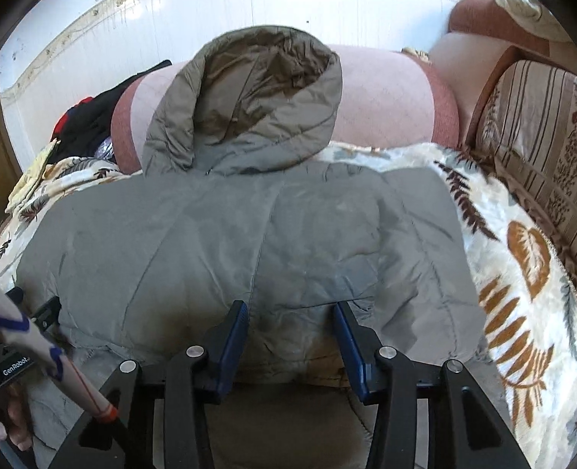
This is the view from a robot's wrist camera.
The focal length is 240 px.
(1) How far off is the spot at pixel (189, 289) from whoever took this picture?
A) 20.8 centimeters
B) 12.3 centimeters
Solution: B
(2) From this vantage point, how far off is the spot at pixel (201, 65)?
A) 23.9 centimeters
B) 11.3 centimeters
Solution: A
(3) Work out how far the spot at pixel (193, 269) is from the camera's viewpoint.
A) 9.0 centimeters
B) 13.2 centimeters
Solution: B
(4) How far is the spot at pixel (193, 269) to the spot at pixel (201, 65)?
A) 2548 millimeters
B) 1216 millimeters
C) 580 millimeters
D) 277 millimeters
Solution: D
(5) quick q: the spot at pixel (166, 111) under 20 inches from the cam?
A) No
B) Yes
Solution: B
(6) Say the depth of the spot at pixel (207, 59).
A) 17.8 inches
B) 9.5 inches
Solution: B
